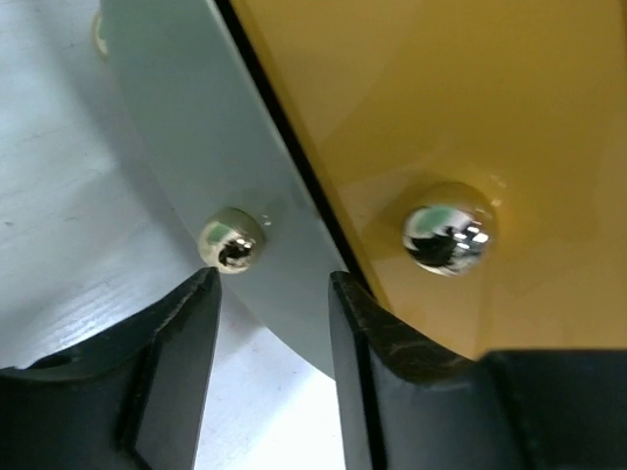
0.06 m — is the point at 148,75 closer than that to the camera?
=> no
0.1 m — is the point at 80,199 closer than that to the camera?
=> no
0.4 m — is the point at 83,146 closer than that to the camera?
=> yes
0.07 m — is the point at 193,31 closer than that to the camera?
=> no
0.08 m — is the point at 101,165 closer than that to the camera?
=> no
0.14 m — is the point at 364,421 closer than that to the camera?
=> yes
